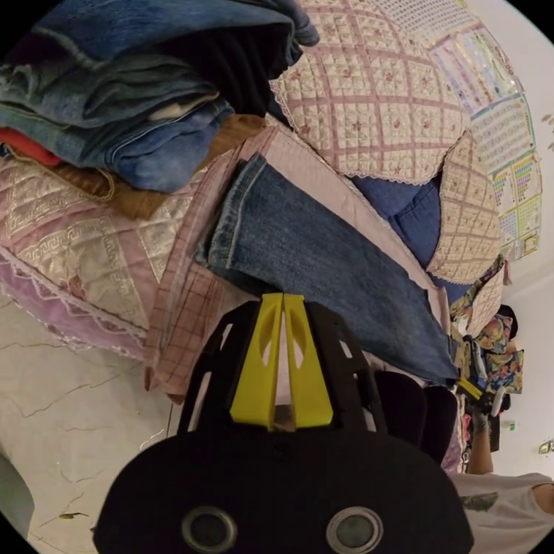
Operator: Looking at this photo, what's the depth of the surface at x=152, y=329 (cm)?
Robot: It's 27.4cm away.
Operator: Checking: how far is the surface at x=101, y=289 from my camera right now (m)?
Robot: Approximately 0.241m.
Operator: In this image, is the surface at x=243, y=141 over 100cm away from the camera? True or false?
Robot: false
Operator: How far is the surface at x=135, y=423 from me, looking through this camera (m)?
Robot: Around 0.695m.
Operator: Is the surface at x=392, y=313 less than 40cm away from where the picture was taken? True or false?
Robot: false
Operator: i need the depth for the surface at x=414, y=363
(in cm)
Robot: It's 68.0cm away.
